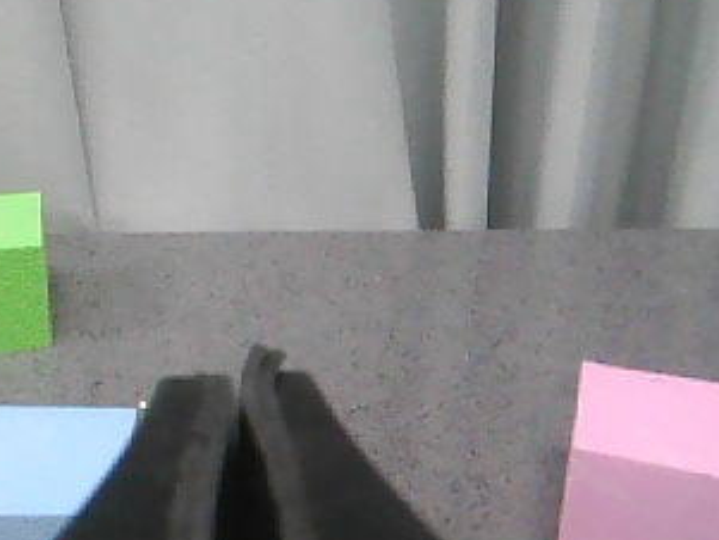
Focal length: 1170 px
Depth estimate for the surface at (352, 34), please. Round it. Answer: Somewhere near 66 centimetres.
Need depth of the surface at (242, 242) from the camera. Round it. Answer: Around 70 centimetres.
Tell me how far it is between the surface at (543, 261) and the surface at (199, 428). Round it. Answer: ~60 centimetres
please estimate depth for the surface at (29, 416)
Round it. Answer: Somewhere near 44 centimetres.
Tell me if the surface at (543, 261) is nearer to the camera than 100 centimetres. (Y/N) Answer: Y
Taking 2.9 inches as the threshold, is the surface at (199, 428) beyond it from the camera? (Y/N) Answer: Y
